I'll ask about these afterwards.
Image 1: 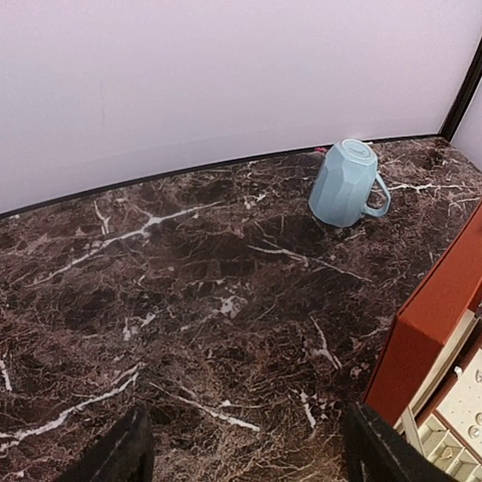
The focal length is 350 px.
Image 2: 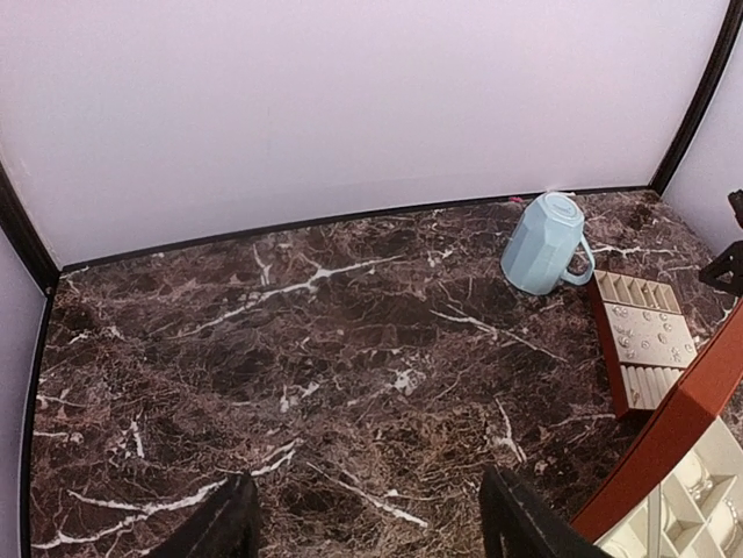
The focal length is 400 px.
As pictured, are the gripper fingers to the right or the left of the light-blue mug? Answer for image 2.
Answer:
left
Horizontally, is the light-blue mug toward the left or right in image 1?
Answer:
right
